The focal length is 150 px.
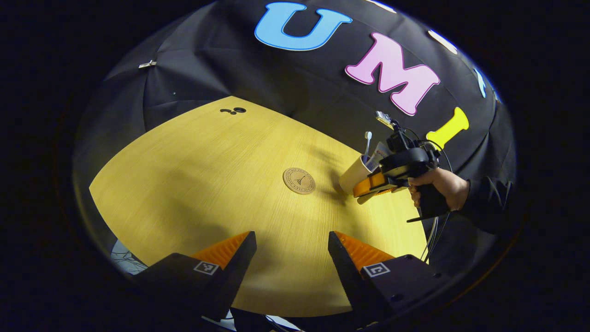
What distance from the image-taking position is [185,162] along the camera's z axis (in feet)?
0.90

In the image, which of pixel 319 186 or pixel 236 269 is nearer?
pixel 236 269

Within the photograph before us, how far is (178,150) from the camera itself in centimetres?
28.5

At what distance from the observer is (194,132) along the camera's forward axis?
0.35 m

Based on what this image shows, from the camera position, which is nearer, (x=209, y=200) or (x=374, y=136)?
(x=209, y=200)

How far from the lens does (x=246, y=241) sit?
0.12 meters

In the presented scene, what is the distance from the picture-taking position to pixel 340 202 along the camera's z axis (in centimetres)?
39.5

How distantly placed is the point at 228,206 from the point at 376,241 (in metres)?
0.41

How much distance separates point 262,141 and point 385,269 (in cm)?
45.6

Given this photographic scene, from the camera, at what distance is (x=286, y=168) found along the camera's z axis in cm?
40.6

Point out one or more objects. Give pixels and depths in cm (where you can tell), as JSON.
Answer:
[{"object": "white toothbrush", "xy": [368, 137]}, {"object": "yellow wooden table", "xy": [193, 175], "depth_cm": 26.8}, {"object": "toothpaste tube", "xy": [379, 154], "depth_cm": 30.6}, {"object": "cream cup", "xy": [354, 174], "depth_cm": 35.6}, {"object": "round brown coaster", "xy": [299, 180], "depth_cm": 39.2}]

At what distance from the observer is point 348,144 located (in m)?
0.68

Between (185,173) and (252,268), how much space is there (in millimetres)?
256

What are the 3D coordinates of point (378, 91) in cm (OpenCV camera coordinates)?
(32.8, -35.3, 43.6)

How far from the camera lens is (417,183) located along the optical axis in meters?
0.22

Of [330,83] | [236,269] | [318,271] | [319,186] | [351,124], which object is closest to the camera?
[236,269]

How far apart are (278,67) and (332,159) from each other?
0.48 meters

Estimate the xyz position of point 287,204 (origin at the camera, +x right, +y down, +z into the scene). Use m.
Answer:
(-0.016, 0.088, 0.323)
